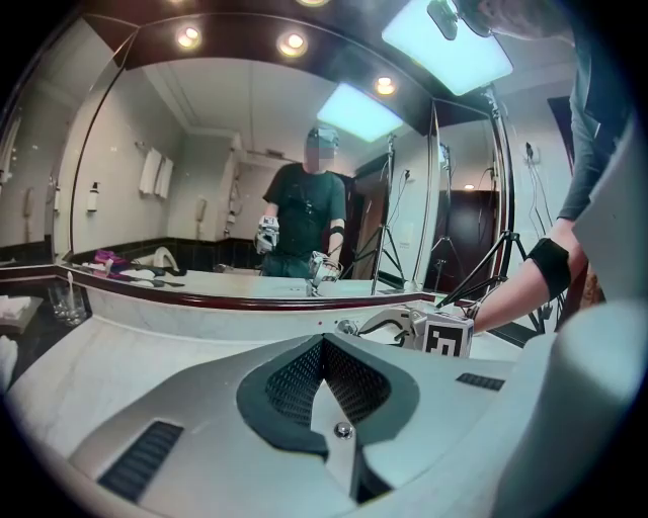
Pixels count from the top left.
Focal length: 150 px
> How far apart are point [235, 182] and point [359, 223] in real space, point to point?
Best guess: 180.7 cm.
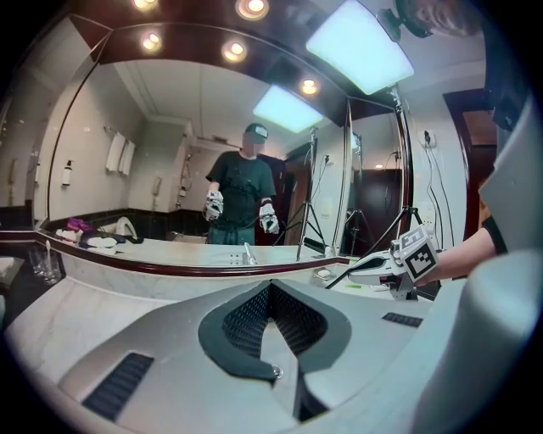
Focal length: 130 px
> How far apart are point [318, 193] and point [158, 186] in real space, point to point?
Best guess: 183.5 cm.
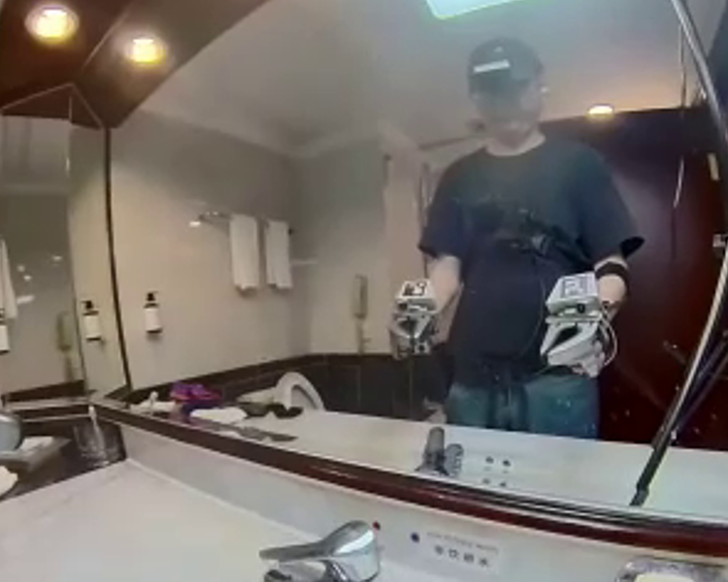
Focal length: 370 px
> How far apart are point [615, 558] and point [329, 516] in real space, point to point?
Best guess: 34.1 cm.
